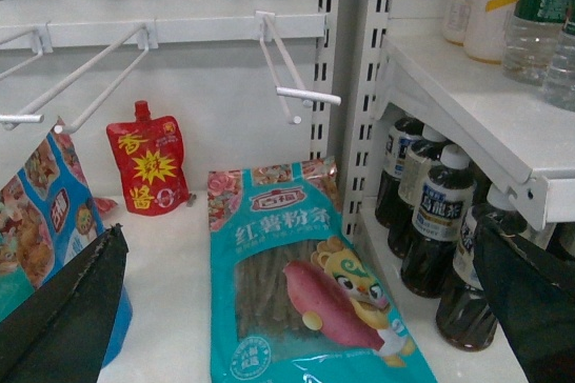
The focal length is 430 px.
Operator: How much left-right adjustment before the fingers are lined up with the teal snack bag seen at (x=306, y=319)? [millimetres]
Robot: 40 mm right
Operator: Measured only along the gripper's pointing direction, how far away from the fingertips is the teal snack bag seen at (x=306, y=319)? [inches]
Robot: 7.8 in
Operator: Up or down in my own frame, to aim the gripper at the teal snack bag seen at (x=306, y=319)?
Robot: down
